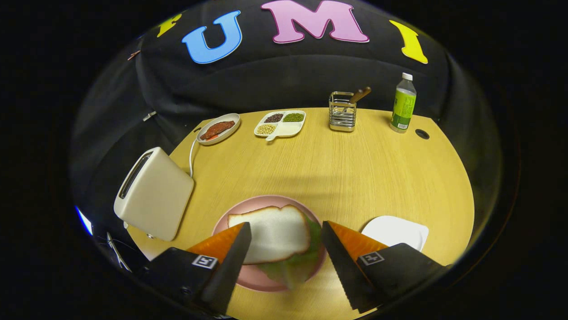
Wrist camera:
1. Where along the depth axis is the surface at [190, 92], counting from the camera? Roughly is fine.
61 centimeters.
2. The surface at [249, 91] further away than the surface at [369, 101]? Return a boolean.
True
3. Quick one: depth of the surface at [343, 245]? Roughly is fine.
9 centimeters.
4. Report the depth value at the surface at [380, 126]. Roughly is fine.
38 centimeters.
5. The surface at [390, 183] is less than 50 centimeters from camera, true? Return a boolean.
True
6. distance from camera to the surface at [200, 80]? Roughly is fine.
55 centimeters.
